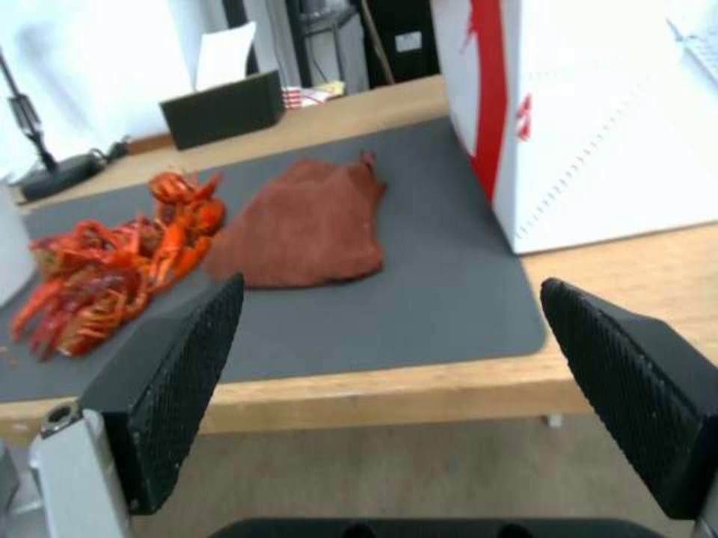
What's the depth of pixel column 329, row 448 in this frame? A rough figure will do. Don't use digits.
one hundred ten centimetres
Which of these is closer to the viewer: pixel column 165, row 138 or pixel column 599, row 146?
pixel column 599, row 146
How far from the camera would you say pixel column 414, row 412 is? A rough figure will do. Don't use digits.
twenty-two centimetres
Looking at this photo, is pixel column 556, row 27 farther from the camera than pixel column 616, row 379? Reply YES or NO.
YES
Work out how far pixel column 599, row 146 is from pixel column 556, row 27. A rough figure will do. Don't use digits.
seven centimetres
